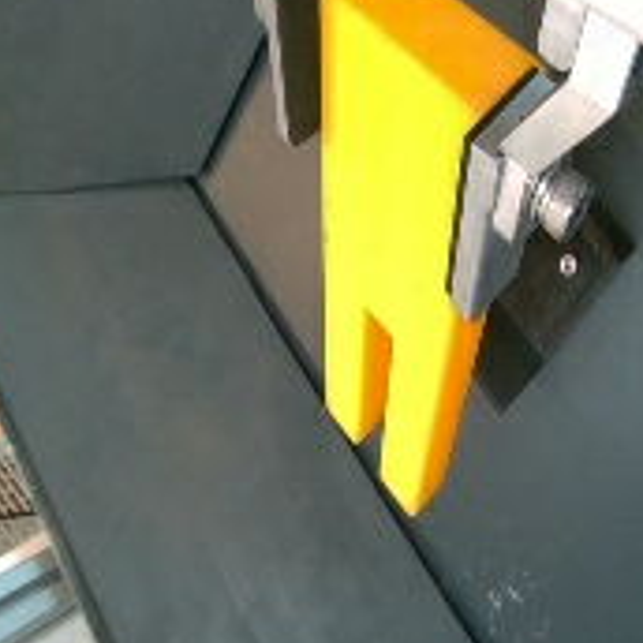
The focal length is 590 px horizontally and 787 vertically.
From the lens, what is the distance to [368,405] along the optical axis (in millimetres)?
233

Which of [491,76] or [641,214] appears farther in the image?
[641,214]

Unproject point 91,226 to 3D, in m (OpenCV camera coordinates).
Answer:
(-0.201, -0.063, 0.525)

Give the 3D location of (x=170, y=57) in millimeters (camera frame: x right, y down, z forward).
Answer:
(-122, -160, 476)

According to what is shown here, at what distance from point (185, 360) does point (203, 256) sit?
73 mm

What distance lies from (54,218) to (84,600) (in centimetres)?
24.6

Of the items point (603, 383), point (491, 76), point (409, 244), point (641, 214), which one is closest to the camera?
point (491, 76)

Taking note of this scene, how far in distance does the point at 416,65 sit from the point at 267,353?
375mm

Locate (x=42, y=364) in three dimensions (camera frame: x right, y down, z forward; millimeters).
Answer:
(-225, 26, 487)

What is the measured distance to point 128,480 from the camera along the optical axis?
45.8cm

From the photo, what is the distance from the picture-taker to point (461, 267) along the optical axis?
4.96 inches

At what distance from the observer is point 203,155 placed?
0.515 metres

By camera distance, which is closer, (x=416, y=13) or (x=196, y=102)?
(x=416, y=13)

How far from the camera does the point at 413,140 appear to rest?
0.131 m

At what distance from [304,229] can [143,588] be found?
23.5 cm

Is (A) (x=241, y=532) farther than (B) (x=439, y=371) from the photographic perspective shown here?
Yes

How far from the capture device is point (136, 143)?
512 mm

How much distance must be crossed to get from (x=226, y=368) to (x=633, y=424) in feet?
0.992

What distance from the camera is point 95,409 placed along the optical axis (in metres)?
0.476

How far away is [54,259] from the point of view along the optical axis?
0.516 m

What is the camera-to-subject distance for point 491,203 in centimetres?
10.8

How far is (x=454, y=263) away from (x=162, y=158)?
429mm

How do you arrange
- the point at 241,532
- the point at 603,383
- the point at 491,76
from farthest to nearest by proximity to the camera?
the point at 241,532, the point at 603,383, the point at 491,76
